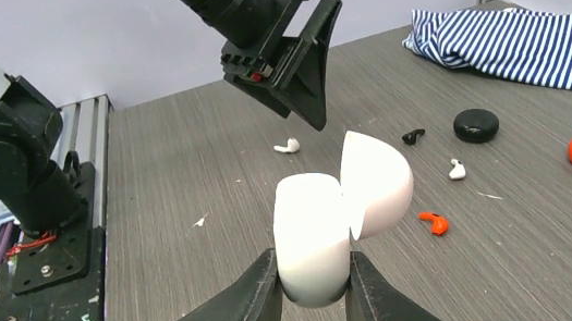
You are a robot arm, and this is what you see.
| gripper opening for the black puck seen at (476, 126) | 2 inches |
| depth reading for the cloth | 23 inches |
